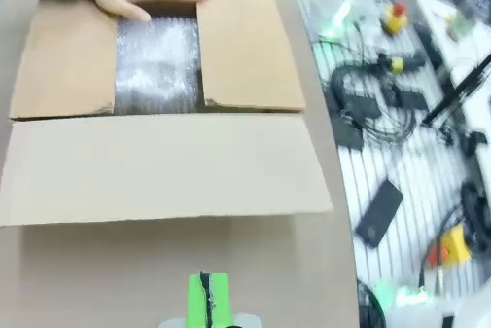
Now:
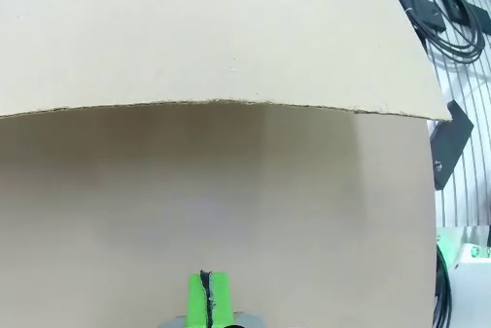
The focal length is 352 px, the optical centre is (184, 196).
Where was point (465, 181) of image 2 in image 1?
[398, 239]
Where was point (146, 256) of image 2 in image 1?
[156, 303]
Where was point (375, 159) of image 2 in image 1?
[305, 234]
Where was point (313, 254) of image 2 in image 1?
[264, 298]
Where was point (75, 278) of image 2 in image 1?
[110, 318]
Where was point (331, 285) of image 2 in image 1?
[277, 318]
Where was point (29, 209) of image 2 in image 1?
[78, 274]
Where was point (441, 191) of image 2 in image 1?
[377, 250]
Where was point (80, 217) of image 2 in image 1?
[113, 279]
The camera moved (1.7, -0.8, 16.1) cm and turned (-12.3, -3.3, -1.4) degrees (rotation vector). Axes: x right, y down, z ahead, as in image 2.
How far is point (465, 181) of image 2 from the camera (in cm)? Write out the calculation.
Match in image 1: (398, 239)
Lens distortion: too large to triangulate
Estimated depth ≈ 43.4 cm
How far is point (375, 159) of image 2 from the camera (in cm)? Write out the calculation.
Match in image 1: (305, 234)
Lens distortion: too large to triangulate
Estimated depth ≈ 27.8 cm
